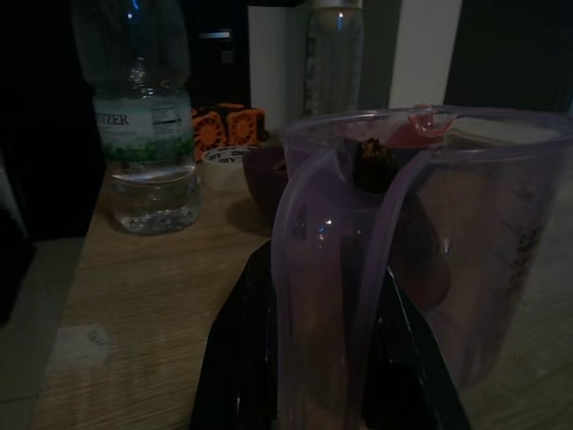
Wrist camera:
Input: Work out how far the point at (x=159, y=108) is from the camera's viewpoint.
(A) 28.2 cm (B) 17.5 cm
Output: (A)
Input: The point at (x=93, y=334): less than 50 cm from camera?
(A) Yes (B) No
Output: (A)
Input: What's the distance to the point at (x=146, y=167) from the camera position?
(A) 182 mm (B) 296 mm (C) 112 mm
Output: (B)
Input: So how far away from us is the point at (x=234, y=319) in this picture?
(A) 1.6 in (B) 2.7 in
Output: (B)
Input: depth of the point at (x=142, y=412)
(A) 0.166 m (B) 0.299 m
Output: (A)
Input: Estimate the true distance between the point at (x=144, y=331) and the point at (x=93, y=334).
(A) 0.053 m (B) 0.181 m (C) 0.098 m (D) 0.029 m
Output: (D)
